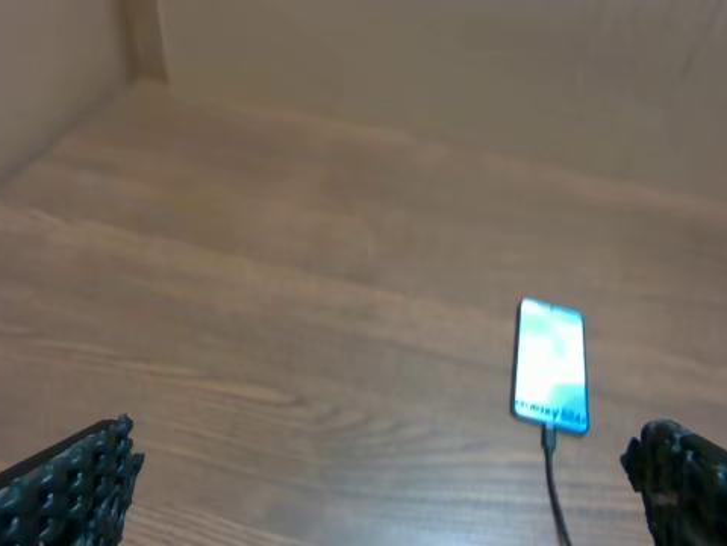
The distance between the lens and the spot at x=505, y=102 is 78 centimetres.
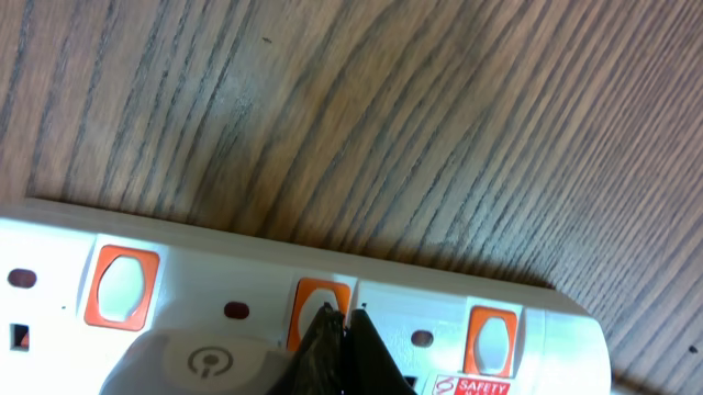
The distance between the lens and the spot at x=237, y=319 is 10 centimetres.
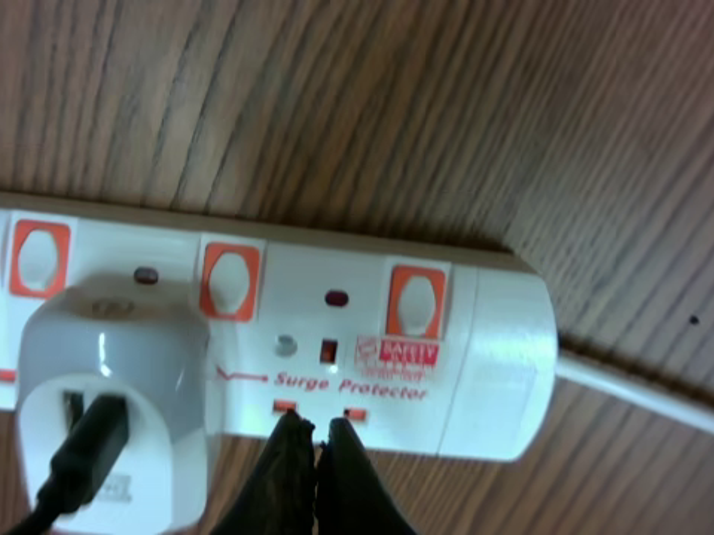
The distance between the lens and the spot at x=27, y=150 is 14 centimetres.
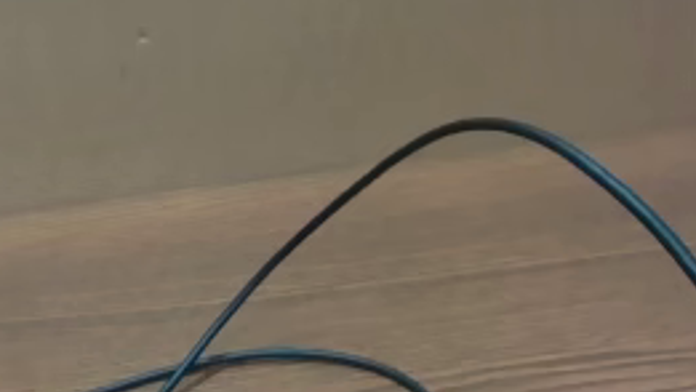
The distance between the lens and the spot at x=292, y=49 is 61 centimetres.
